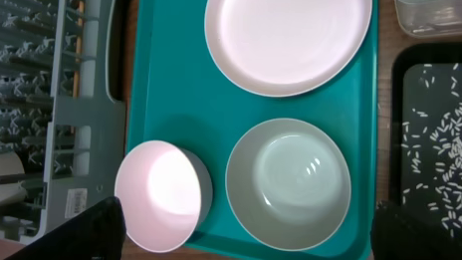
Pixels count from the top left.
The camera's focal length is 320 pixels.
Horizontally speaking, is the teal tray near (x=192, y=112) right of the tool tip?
no
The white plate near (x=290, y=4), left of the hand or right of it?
right
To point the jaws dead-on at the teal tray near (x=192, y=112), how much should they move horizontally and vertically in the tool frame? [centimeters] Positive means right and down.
(-6.8, 11.4)
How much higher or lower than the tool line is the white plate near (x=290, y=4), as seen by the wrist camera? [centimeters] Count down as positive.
-1.5
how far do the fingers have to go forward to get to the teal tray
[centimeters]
28.8
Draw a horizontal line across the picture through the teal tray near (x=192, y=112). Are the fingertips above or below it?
below
